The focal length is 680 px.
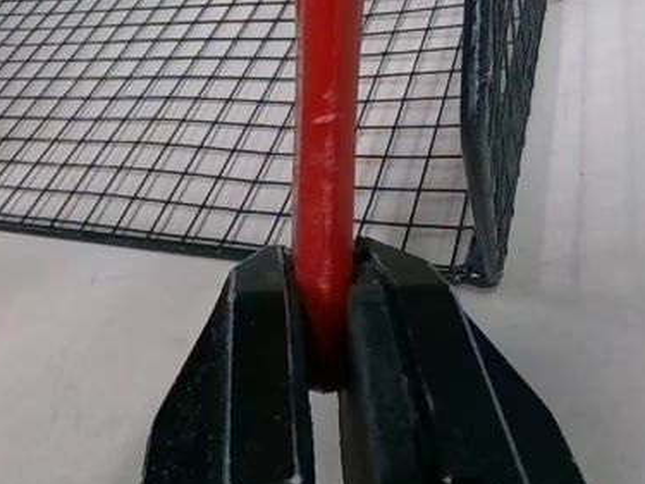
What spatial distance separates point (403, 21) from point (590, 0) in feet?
0.20

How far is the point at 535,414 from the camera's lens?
0.07 meters

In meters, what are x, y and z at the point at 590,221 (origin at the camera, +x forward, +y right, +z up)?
(0.179, 0.068, 0.006)

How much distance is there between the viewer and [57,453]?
0.553 feet

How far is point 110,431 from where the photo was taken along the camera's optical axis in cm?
16.9

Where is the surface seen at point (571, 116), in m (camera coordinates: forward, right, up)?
(0.202, 0.072, 0.037)

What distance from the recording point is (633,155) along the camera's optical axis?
0.621ft

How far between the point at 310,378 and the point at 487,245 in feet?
0.27

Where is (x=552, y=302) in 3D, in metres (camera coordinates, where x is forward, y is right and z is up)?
(0.167, 0.054, -0.014)

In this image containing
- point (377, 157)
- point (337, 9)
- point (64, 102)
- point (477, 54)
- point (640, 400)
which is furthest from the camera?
point (64, 102)

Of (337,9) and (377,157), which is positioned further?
(377,157)

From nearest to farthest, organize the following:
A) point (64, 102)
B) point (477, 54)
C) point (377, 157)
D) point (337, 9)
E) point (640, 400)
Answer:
point (337, 9) < point (477, 54) < point (640, 400) < point (377, 157) < point (64, 102)

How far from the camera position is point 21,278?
20.8 centimetres

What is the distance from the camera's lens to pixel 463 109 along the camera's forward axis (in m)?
0.13

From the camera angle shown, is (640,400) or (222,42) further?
(222,42)

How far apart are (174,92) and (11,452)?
13.8cm

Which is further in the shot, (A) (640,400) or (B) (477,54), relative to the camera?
(A) (640,400)

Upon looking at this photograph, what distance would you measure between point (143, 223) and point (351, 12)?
0.485 feet

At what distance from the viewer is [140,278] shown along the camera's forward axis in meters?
0.20

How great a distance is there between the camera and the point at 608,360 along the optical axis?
15.6cm

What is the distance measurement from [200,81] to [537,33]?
4.65 inches

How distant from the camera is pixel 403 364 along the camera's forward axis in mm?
70

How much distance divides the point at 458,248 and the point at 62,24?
0.730 ft
